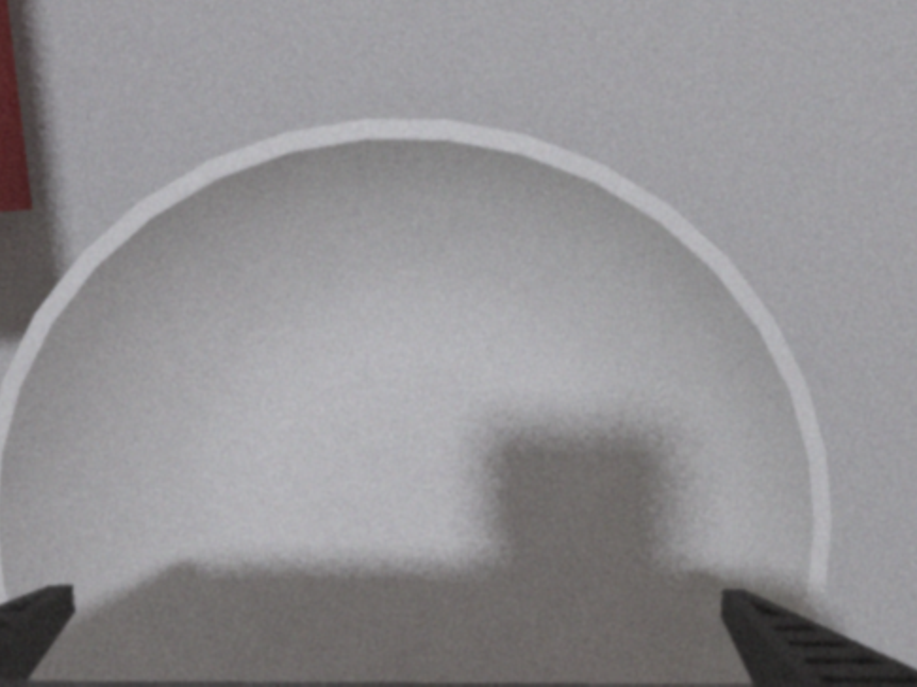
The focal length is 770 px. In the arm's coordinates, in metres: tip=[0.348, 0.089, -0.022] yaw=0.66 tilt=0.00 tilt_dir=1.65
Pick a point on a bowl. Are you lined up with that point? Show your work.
Bowl: at (404, 427)
Where the gripper would land: (414, 483)
Gap right in the image ~ -0.003 m
Gap up in the image ~ 0.012 m
Image right, in the arm's axes = (cos(yaw), sin(yaw)) = (cos(0.66), sin(0.66)) = (0.790, 0.613)
Image up, in the arm's axes = (-sin(yaw), cos(yaw)) = (-0.613, 0.790)
Move = gap right * image right + gap up * image up = -0.003 * (0.790, 0.613) + 0.012 * (-0.613, 0.790) = (-0.010, 0.008) m
Goal = tip + move = (0.348, 0.089) + (-0.010, 0.008) = (0.338, 0.097) m
Distance to move = sqrt((-0.010)**2 + 0.008**2) = 0.013 m
Lined up (within 0.02 m)? 0.013 < 0.02, so yes
